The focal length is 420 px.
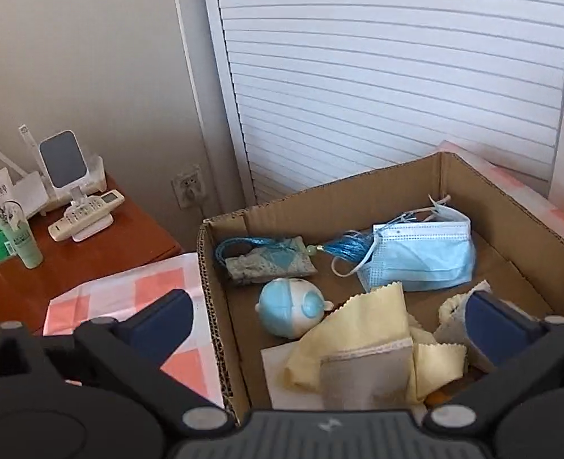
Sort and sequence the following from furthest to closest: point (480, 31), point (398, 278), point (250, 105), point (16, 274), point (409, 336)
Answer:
point (250, 105)
point (16, 274)
point (480, 31)
point (398, 278)
point (409, 336)

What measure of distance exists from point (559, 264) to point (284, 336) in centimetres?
21.4

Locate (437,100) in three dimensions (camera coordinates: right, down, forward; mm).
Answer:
(213, -177, 535)

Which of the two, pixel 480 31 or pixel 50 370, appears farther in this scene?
pixel 480 31

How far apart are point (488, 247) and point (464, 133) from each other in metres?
0.234

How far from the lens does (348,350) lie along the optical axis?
276mm

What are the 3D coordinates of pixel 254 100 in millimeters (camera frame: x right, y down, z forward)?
(-64, -279, 890)

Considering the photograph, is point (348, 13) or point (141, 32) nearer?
point (348, 13)

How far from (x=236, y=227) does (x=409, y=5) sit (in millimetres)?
375

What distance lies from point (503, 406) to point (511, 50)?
1.579 ft

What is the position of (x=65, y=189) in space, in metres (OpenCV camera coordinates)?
(-0.341, -0.056, 0.600)

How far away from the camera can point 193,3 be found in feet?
2.712

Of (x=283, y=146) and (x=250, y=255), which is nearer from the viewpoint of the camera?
(x=250, y=255)

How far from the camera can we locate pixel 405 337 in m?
0.267

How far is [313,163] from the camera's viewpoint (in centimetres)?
83.8

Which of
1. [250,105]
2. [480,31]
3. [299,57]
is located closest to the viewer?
[480,31]

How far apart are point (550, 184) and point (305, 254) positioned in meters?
0.331

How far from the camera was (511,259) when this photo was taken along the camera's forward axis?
330 millimetres

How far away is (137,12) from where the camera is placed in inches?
30.53

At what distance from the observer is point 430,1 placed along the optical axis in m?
0.458

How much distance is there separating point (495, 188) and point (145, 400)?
1.118ft

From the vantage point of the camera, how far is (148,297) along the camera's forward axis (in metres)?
0.406

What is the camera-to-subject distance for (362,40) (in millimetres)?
582
